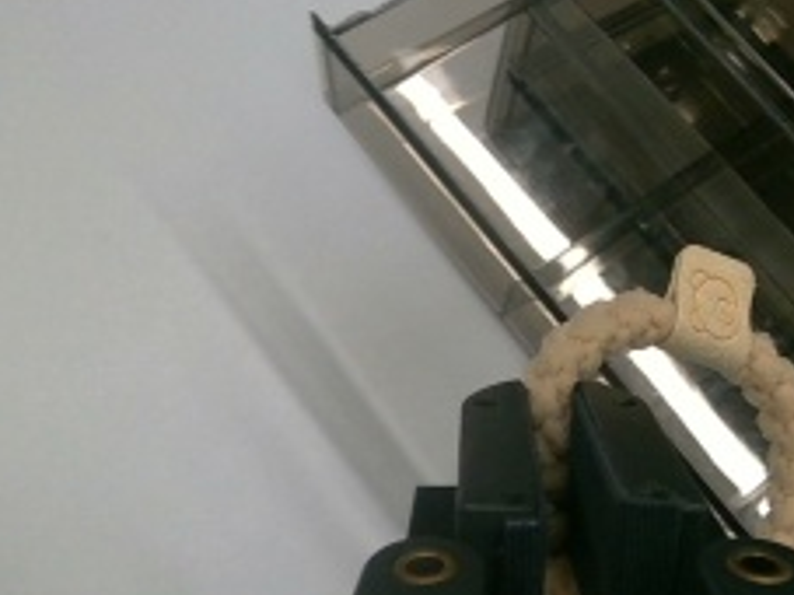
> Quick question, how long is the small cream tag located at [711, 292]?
About 0.016 m, I think.
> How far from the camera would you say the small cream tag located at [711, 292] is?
The small cream tag located at [711, 292] sits about 0.097 m away.
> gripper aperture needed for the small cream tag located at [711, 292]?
roughly 0.010 m
